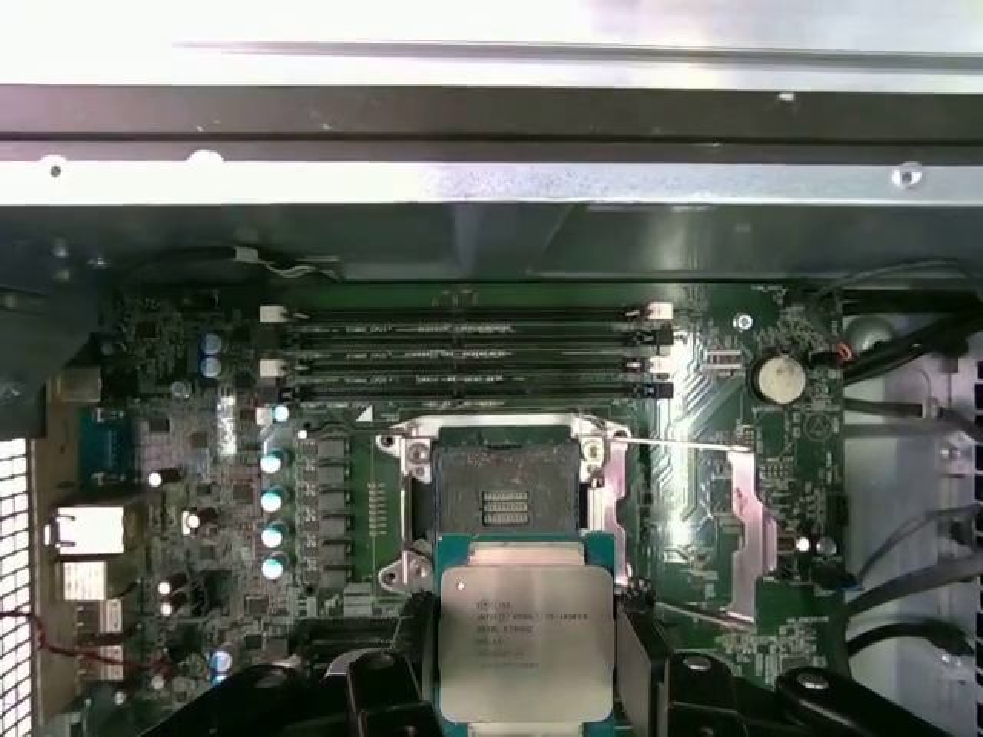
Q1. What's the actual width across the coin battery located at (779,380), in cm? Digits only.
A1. 2.3

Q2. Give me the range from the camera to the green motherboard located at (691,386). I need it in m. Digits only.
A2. 0.253

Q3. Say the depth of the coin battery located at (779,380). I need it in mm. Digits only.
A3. 248

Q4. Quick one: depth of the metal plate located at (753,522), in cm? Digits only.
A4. 19.9

